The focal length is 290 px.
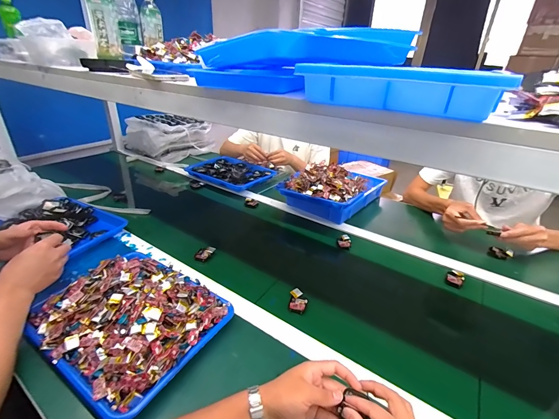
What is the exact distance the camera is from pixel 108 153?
1514 millimetres

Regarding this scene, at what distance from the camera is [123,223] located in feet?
2.606

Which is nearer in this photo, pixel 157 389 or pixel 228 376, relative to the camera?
pixel 157 389

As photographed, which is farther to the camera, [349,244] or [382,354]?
[349,244]

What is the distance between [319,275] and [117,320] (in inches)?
26.96

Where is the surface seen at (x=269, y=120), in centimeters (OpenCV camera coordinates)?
(-1.4, -12.6, 40.4)

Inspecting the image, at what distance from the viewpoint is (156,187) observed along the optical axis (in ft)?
4.620

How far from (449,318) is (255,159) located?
0.903m

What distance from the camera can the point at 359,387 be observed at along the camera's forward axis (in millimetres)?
399

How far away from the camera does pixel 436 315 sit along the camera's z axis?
3.261 ft

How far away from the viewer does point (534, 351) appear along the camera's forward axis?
79.7cm

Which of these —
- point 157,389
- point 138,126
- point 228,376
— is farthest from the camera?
point 138,126

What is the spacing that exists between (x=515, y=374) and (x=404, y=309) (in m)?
0.326

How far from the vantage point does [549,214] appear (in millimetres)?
972

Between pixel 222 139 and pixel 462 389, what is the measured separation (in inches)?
53.81

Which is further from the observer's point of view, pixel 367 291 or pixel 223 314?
pixel 367 291

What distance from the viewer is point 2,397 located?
433 mm

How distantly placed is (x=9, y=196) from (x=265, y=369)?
33.91 inches

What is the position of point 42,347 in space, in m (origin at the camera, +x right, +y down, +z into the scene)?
(-0.376, 0.218, 0.463)

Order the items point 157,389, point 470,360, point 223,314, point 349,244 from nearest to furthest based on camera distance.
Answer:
point 157,389 → point 223,314 → point 349,244 → point 470,360

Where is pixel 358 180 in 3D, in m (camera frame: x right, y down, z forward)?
(0.275, -0.103, 0.998)

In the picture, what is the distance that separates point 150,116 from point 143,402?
130.1cm

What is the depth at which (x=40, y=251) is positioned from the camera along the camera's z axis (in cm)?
52.4
